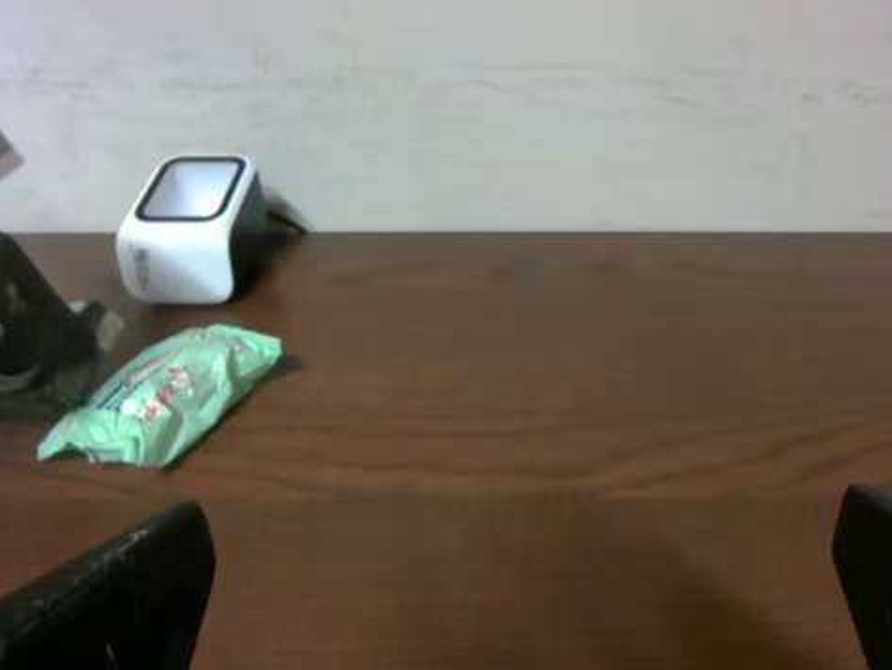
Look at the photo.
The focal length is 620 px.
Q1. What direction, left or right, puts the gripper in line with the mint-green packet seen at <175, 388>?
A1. From what I can see, left.

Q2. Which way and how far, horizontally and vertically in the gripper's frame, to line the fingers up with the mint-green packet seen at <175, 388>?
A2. The gripper should go 7.4 inches left and 4.0 inches down.

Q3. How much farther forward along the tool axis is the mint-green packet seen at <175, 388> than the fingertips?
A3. 8.8 inches.

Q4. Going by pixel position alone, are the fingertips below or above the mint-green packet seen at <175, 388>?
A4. The fingertips appear below the mint-green packet seen at <175, 388> in the 2D image.

